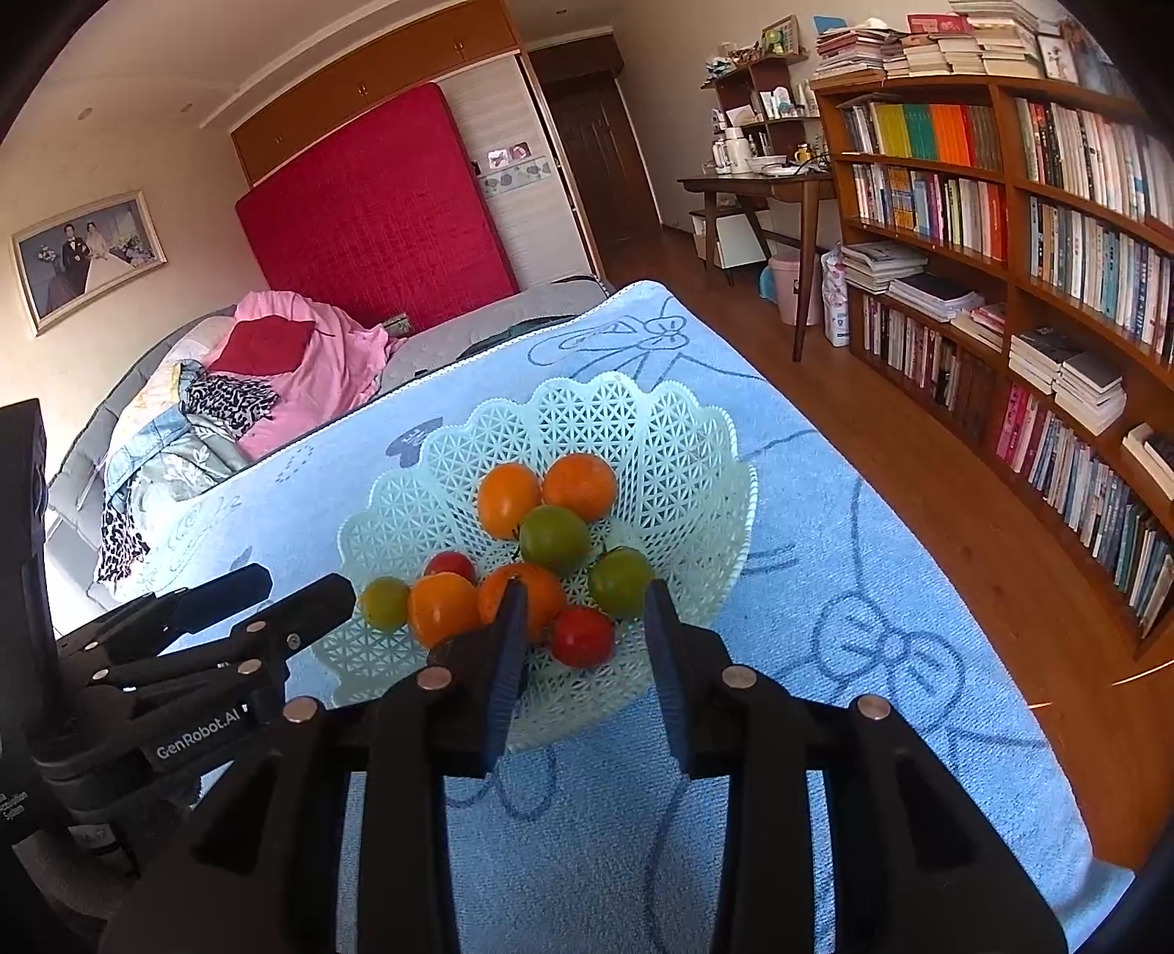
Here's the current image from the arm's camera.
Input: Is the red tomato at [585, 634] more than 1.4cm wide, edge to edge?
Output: yes
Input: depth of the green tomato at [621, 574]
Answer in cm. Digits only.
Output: 18.3
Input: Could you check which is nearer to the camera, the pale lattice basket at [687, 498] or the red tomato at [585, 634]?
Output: red tomato
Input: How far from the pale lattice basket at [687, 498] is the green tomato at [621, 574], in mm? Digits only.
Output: 53
